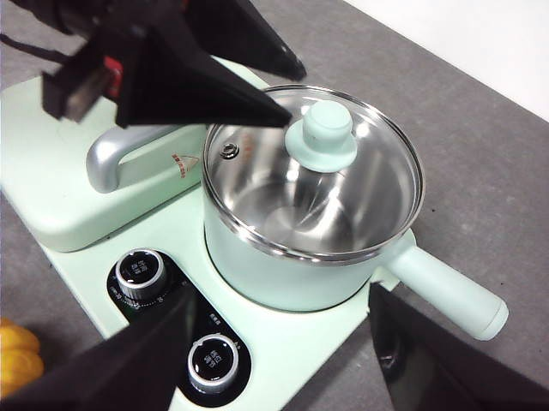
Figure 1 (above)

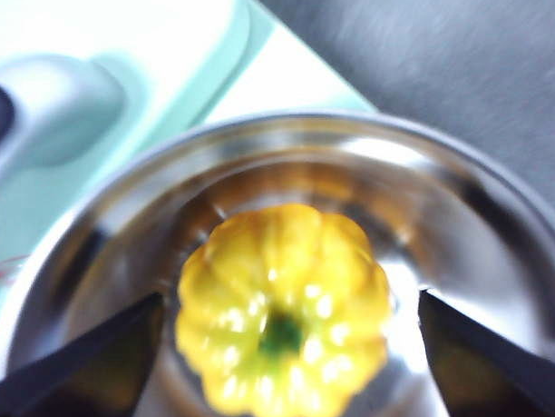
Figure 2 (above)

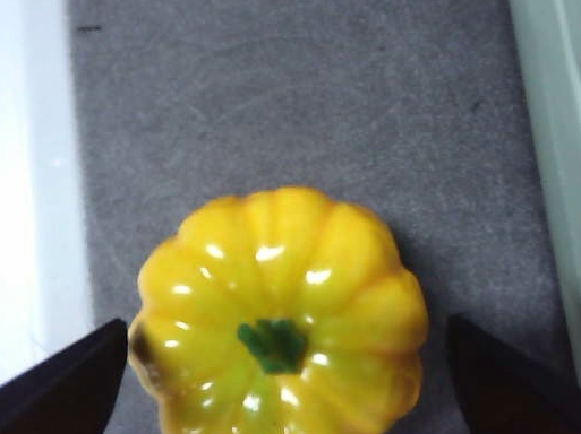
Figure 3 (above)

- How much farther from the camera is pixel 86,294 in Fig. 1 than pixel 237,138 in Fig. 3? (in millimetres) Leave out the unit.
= 104
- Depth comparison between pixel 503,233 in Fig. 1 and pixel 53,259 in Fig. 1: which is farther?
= pixel 503,233 in Fig. 1
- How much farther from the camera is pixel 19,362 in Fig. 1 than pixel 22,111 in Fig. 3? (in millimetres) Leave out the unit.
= 80
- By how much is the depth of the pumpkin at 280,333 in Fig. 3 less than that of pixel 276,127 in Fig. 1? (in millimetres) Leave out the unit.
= 79
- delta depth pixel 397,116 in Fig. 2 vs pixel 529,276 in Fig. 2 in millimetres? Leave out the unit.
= 128
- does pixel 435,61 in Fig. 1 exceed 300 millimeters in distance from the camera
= Yes.
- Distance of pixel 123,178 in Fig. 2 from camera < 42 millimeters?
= No.
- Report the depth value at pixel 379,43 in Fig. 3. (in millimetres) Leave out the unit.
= 185
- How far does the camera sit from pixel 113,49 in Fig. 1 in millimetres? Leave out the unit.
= 157
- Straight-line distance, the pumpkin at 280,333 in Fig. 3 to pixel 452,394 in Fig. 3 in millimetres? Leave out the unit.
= 81
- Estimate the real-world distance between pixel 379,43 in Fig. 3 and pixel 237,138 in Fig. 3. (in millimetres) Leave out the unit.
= 62
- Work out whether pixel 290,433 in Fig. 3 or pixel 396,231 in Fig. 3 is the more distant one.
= pixel 396,231 in Fig. 3
